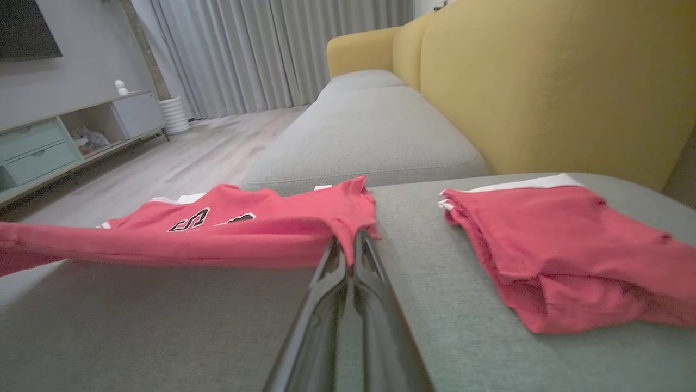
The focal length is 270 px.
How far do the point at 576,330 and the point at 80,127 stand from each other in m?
3.074

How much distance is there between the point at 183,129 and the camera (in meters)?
2.974

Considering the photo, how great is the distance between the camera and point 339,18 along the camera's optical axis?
9.811ft

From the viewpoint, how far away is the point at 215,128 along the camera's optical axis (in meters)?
2.930

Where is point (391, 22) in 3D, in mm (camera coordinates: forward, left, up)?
(2990, -488, 2213)

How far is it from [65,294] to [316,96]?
3.550m

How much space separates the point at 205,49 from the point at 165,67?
0.511 meters

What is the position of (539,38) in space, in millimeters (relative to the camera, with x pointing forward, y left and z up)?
(433, -319, 299)

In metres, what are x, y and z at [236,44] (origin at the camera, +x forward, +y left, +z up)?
(3.159, 1.339, 2.068)

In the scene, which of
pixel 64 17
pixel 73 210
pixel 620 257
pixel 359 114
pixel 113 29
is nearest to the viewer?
pixel 620 257

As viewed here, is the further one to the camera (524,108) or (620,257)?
(524,108)

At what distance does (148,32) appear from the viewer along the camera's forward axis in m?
2.933

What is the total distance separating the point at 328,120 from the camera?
2.792ft

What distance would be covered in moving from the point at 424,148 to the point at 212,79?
3733 millimetres

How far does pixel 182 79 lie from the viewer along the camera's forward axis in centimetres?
336.0

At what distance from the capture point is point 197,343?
19.6cm

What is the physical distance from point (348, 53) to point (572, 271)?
2.766m

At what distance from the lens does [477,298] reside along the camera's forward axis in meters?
0.200

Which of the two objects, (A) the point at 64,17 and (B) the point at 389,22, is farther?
(B) the point at 389,22

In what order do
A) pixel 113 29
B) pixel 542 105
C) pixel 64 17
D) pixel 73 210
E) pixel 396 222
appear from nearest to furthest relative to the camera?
pixel 396 222 < pixel 542 105 < pixel 73 210 < pixel 64 17 < pixel 113 29

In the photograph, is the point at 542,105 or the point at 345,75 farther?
the point at 345,75

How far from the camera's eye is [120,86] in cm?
238.9

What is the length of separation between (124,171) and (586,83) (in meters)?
2.656
